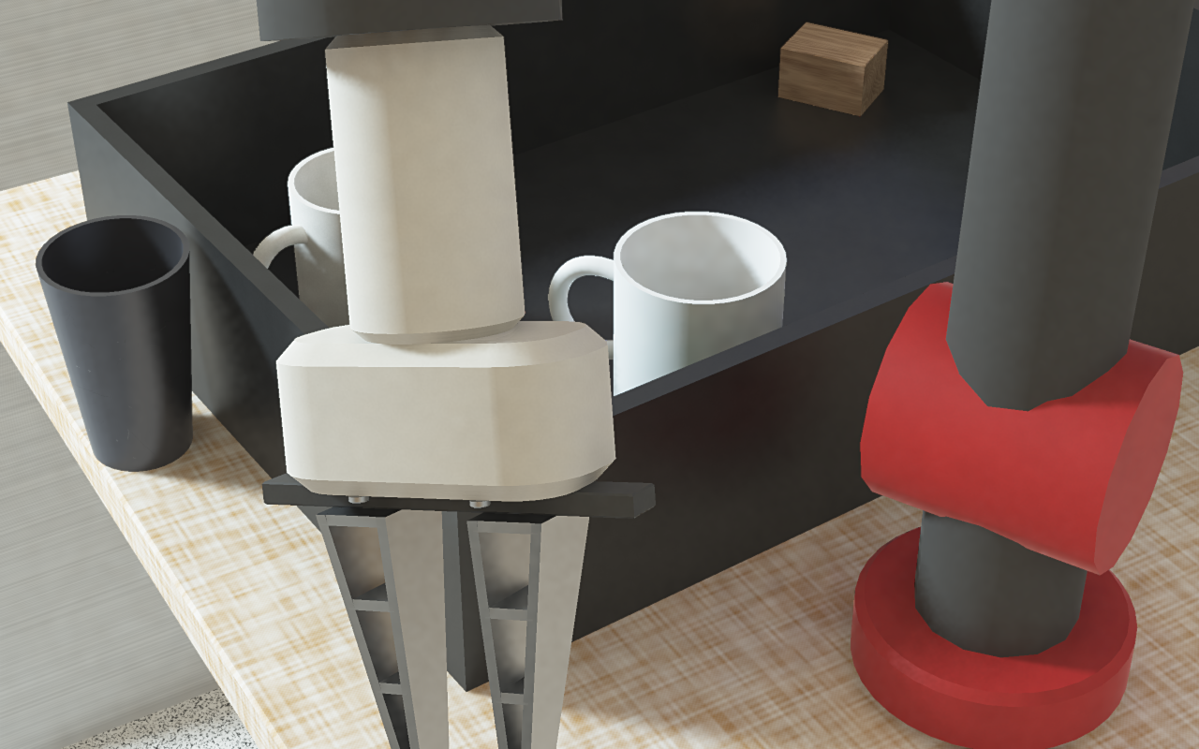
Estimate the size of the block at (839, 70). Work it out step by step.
Actual size ≈ 6.9 cm
Edges: (781, 57), (883, 80)
Size in pixels = sqrt((883 - 781)^2 + (80 - 57)^2) = 105 px
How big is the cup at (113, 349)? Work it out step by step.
Actual size ≈ 12.8 cm
Edges: (111, 216), (116, 469)
Size in pixels = sqrt((116 - 111)^2 + (469 - 216)^2) = 253 px
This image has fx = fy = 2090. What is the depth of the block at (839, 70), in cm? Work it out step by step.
Depth = focal length * actual size / size in pixels = 2090 * 6.9 / 105 = 137.3 cm
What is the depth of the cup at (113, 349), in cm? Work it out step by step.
Depth = focal length * actual size / size in pixels = 2090 * 12.8 / 253 = 105.7 cm
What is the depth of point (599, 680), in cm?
93.8
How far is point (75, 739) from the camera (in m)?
1.991
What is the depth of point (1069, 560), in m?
0.849
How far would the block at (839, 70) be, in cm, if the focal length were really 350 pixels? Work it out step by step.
Depth = focal length * actual size / size in pixels = 350 * 6.9 / 105 = 23.0 cm
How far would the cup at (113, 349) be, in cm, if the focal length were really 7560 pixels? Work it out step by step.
Depth = focal length * actual size / size in pixels = 7560 * 12.8 / 253 = 382.5 cm
